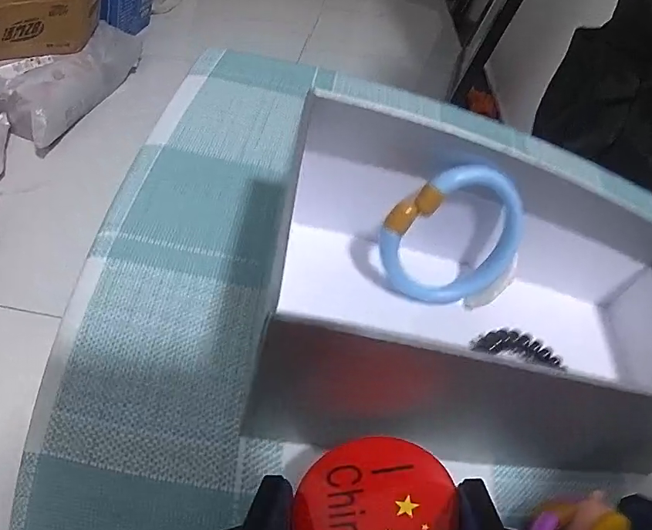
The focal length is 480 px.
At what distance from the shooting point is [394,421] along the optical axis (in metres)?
0.12

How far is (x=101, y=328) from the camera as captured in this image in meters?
0.15

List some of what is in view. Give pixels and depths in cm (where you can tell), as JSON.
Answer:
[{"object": "black beaded coil", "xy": [515, 347]}, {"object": "grey box", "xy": [447, 390], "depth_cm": 10.9}, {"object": "light blue bracelet", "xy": [450, 227]}]

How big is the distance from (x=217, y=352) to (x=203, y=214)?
65 millimetres

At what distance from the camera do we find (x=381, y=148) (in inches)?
6.77

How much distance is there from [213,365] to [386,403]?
63mm

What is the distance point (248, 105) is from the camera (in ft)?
0.84

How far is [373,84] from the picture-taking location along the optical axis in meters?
0.31

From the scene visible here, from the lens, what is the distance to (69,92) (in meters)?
0.79

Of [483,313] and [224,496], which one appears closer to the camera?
[224,496]

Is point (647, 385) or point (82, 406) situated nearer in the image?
point (82, 406)

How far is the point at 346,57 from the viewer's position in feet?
4.33

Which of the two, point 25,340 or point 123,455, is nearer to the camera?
point 123,455

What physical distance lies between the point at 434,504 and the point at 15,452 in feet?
1.90

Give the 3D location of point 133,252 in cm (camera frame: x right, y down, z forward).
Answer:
(-7.3, -0.7, 17.1)

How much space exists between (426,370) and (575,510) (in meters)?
0.09

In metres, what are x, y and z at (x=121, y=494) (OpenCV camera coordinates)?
(-0.060, 0.062, 0.115)

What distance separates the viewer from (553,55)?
38.38 inches
